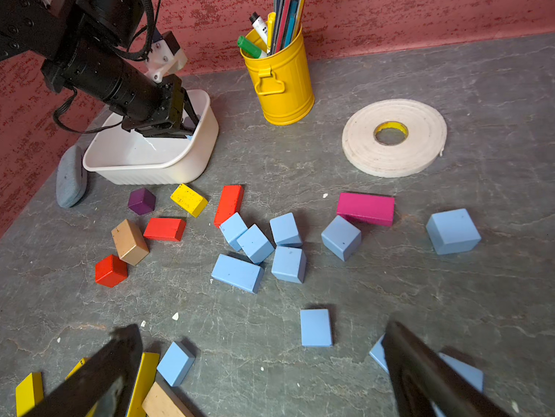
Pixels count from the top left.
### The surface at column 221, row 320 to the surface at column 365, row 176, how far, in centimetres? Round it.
24 cm

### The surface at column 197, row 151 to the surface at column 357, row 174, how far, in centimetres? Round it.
24 cm

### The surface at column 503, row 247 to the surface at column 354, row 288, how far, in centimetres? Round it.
14 cm

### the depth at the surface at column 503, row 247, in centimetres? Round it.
26 cm

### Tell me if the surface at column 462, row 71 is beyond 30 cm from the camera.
yes

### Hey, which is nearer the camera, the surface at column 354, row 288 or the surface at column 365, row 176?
the surface at column 354, row 288

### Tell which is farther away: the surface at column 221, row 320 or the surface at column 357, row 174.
the surface at column 357, row 174

